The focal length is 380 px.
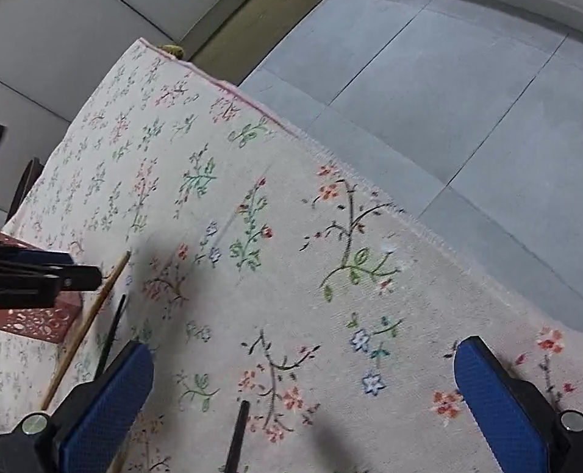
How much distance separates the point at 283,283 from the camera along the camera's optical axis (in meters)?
0.178

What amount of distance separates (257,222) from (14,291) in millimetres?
144

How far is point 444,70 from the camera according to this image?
53.2cm

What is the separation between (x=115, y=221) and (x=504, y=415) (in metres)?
0.335

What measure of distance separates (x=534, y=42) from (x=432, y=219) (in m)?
0.351

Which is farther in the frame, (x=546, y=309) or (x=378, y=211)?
(x=546, y=309)

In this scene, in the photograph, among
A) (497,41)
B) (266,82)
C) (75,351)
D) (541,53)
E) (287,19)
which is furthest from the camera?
(287,19)

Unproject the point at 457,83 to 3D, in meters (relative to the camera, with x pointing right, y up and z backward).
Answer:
(0.257, 0.240, -0.510)

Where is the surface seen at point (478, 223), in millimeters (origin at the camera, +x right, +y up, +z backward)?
(235, 17, -433)

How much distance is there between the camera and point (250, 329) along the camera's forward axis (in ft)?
0.596

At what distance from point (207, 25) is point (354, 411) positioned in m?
1.197

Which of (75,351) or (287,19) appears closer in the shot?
(75,351)

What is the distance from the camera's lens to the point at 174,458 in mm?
183

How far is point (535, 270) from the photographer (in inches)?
14.67

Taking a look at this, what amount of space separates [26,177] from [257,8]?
0.860 metres

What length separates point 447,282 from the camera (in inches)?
5.17

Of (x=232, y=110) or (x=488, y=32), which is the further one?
(x=488, y=32)

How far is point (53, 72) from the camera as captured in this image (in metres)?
0.860

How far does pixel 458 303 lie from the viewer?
0.125 meters

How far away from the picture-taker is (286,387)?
0.158 meters

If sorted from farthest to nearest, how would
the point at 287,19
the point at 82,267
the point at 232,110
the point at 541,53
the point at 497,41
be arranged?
the point at 287,19
the point at 497,41
the point at 541,53
the point at 232,110
the point at 82,267

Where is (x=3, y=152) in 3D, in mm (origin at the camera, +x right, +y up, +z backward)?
(-904, 263, -899)

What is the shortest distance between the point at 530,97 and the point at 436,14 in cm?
27.5
